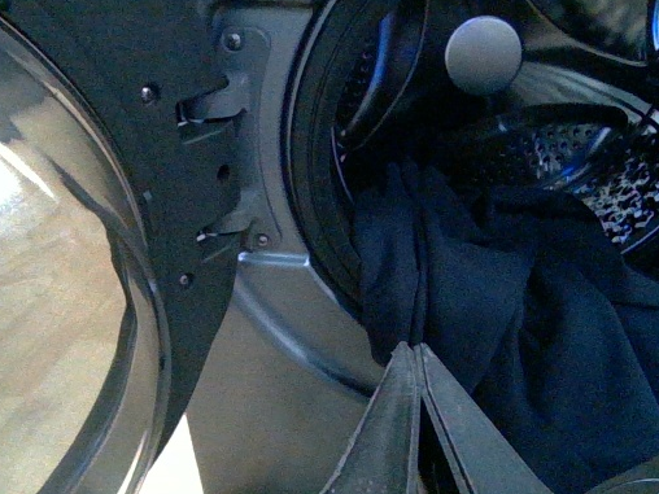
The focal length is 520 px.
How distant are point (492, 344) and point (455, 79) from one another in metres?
0.47

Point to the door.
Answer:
(59, 272)

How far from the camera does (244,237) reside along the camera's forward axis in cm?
42.2

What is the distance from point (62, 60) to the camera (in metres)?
0.22

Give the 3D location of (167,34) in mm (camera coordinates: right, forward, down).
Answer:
(-84, 277, -111)

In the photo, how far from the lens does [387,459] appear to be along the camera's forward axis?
2.62 inches

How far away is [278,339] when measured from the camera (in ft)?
1.53

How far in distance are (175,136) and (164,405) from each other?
0.15m

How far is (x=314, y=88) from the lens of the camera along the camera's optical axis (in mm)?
351

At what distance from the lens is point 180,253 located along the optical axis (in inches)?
12.98

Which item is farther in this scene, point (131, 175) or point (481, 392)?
point (481, 392)

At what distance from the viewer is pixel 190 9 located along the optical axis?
28.6 centimetres

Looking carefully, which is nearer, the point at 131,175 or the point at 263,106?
the point at 131,175

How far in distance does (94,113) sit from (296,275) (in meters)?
0.22

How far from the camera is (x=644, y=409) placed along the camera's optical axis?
0.39m

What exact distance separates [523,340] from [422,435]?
1.247ft

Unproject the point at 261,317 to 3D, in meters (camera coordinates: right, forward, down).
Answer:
(-0.059, 0.457, 0.062)

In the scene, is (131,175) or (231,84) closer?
(131,175)
